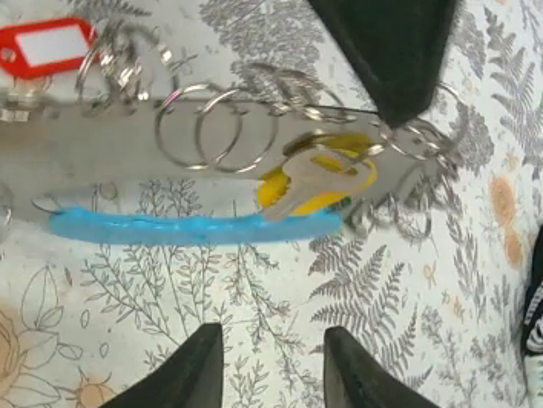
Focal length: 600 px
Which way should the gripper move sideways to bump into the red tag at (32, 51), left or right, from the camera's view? left
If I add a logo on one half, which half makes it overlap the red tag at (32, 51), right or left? left
